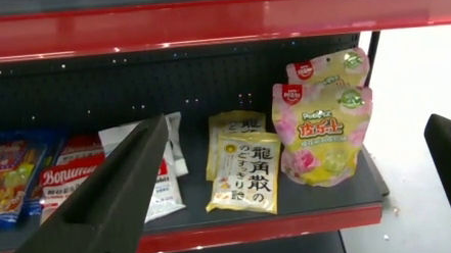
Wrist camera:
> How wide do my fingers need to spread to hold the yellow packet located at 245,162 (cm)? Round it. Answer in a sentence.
The yellow packet located at 245,162 has a width of 12 centimetres.
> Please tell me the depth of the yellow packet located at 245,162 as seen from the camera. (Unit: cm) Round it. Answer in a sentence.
The yellow packet located at 245,162 is at a depth of 69 centimetres.
